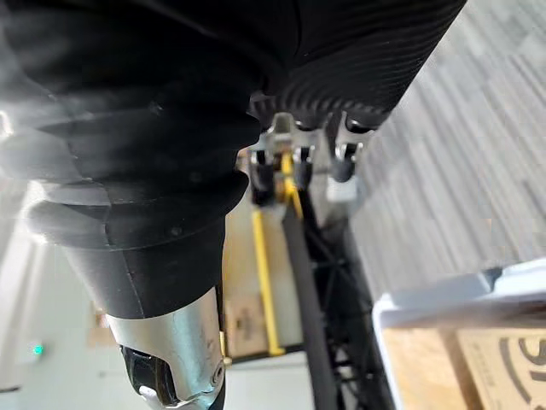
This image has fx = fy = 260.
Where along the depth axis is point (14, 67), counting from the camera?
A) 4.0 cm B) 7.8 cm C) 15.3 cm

A) 4.0 cm

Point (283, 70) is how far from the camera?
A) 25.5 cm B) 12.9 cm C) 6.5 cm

C) 6.5 cm

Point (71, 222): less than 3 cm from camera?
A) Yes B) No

B) No

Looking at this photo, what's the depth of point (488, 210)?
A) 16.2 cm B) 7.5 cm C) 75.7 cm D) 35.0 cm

C) 75.7 cm

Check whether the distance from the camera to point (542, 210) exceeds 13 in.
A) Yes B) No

A) Yes

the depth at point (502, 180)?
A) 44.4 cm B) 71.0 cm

B) 71.0 cm

